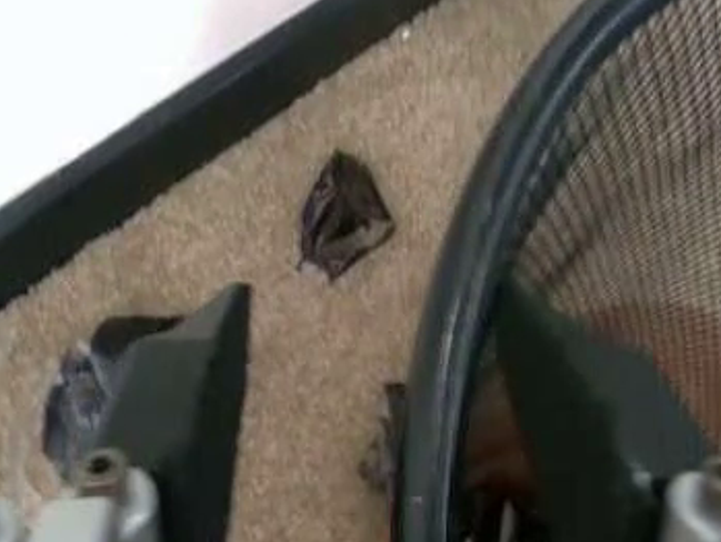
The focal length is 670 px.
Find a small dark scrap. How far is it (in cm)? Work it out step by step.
Pixel: (348, 222)
Opposite edges: (306, 200), (385, 240)
Size in the image = √((385 − 306)² + (240 − 200)²) = 89 px
Physical size ≈ 5.0 cm
Depth = focal length × physical size / size in the image = 670 × 5.0 / 89 = 37.6 cm
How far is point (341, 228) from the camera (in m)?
0.39
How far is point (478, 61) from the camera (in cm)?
44.4
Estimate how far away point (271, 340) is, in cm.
36.8
